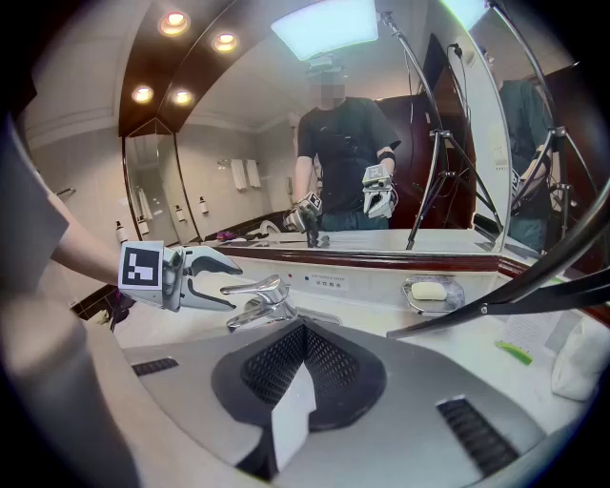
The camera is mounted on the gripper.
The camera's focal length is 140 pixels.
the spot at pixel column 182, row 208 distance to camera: 112.0 centimeters
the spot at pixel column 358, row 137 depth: 62.3 centimeters
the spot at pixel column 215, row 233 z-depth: 142.5 centimeters
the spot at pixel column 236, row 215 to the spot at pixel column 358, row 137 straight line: 151.4 centimeters
